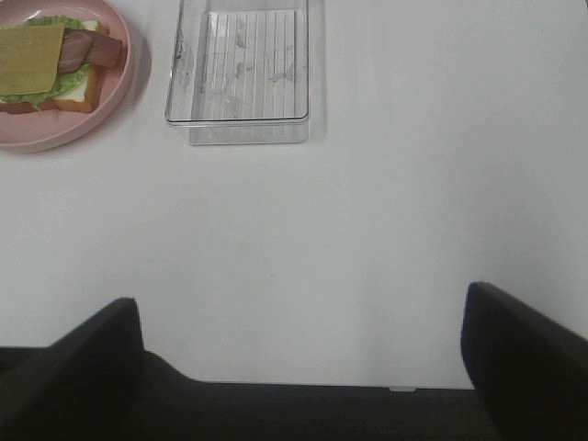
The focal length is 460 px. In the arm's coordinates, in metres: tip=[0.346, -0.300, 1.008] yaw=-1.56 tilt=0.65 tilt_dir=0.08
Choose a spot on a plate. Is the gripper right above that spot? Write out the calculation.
Plate: at (38, 130)
Spot straight below the gripper: (303, 333)
Gap right in the image ≈ -0.265 m
Gap up in the image ≈ 0.197 m
Image right, in the arm's axes = (cos(yaw), sin(yaw)) = (cos(-1.56), sin(-1.56)) = (0.011, -1.000)
Image up, in the arm's axes = (-sin(yaw), cos(yaw)) = (1.000, 0.011)
Move = gap right × image right + gap up × image up = -0.265 × (0.011, -1.000) + 0.197 × (1.000, 0.011) = (0.194, 0.267) m
Goal = tip + move = (0.346, -0.300) + (0.194, 0.267) = (0.540, -0.033) m
Length of the move = √(0.194² + 0.267²) = 0.330 m
Lined up (within 0.02 m)? 0.330 ≥ 0.02, so no
